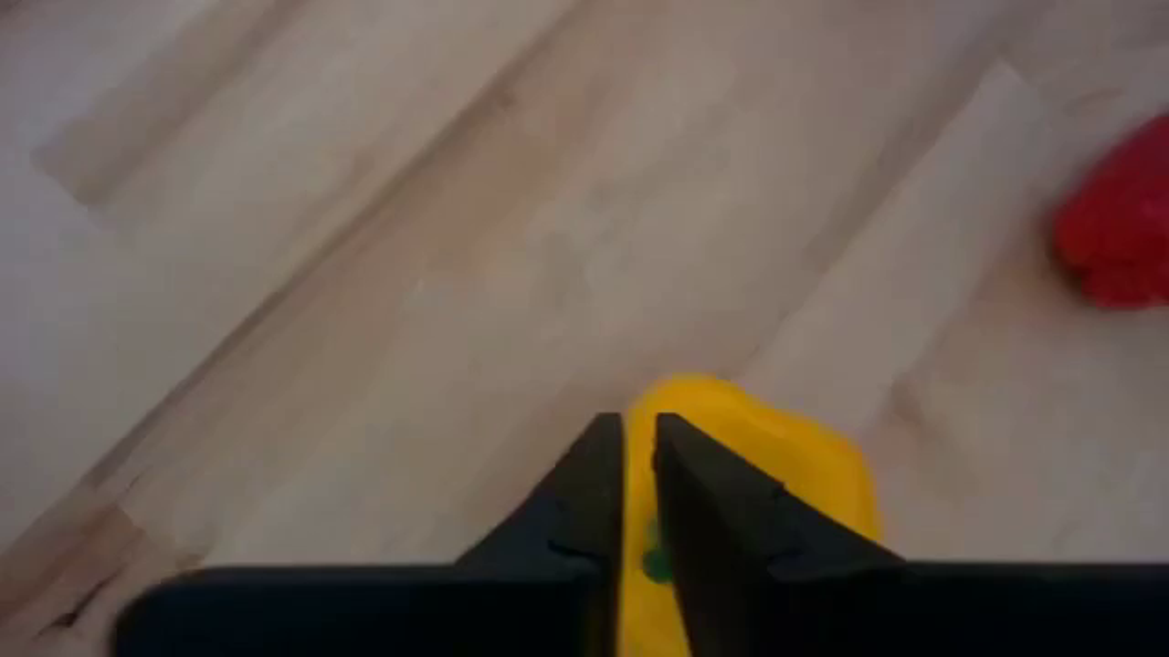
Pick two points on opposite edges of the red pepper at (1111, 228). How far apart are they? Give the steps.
True size ~ 5.7 cm
Edges: (1111, 152), (1111, 307)
Apparent size = 307 - 152 = 155 px
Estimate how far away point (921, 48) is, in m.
0.233
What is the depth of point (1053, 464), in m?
0.221
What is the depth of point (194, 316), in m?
0.195
